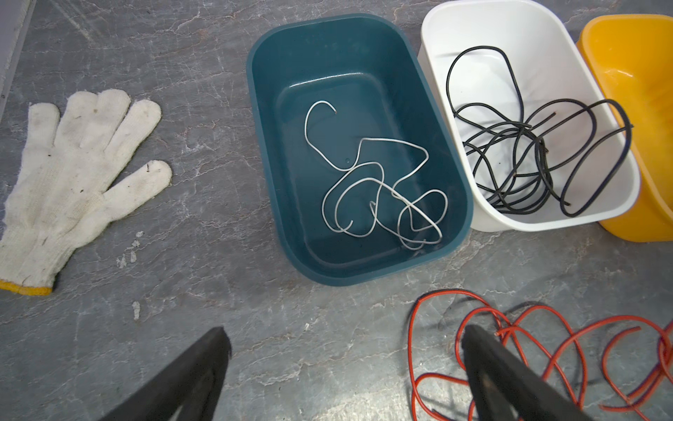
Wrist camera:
Query: Robot gripper question: is the white bin near [515, 25] more than 700 mm from the fingertips in a straight line? (Y/N)
Result: N.
Query: In the wrist camera image, does the white bin near [515, 25] need to be moved right or left to be at the teal bin near [344, 60]?
Result: Left.
Query: Looking at this image, is the white bin near [515, 25] placed to the right or the left of the white knit glove near [61, 208]?
Result: Right.
Query: Answer down or up: on screen, which way is the white knit glove near [61, 208] from the white bin near [515, 25]?
Result: Down.
Query: To be placed on the teal bin near [344, 60], does the white knit glove near [61, 208] have to go down or up in the frame?
Result: Up.
